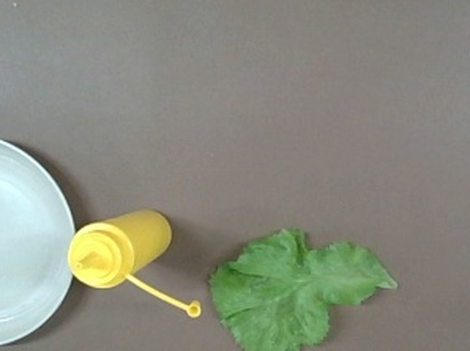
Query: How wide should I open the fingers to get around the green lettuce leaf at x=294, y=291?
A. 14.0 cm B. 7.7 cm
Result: A
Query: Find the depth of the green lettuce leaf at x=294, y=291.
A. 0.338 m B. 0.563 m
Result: B
